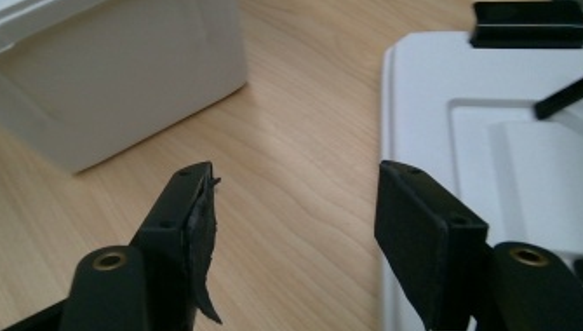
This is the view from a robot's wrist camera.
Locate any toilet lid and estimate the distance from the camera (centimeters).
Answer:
I'd need a view that shows the toilet lid, and this one doesn't.
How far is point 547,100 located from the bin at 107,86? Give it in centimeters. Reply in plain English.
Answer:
~26.2 centimetres
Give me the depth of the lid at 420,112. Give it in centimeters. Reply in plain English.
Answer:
Approximately 24.3 centimetres.
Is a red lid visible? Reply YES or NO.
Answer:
NO
